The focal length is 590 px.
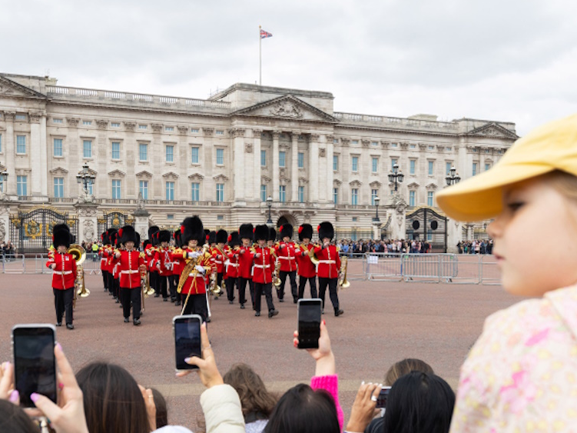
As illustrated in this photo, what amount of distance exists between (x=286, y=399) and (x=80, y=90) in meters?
53.1

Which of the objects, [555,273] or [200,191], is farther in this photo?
[200,191]

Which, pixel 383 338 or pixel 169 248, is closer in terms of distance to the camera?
pixel 383 338

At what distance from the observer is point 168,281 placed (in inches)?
656

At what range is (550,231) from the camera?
109 centimetres

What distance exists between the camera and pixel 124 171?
170 feet

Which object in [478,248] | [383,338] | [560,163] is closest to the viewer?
[560,163]

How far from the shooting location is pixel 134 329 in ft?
35.0

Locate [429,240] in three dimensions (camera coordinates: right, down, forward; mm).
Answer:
(12606, 2125, 53104)

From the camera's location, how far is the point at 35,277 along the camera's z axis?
75.6 feet

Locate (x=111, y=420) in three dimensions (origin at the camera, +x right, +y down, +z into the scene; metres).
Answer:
(-0.72, 0.83, 2.41)

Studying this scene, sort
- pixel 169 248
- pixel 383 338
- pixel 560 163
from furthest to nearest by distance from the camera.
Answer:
pixel 169 248 → pixel 383 338 → pixel 560 163

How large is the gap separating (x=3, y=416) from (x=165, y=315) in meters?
11.5

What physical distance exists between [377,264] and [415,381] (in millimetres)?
21001

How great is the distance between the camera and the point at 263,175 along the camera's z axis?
5569 cm

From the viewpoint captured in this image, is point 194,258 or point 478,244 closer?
point 194,258

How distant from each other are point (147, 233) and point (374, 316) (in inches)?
1157

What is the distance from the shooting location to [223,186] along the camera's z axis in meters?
55.5

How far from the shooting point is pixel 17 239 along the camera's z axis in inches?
1568

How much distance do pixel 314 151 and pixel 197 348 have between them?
5454 centimetres

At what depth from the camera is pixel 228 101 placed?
185 feet

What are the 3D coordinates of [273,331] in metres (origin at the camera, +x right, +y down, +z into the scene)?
(-0.25, 1.98, 10.20)

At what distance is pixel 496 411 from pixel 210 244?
14.8 m
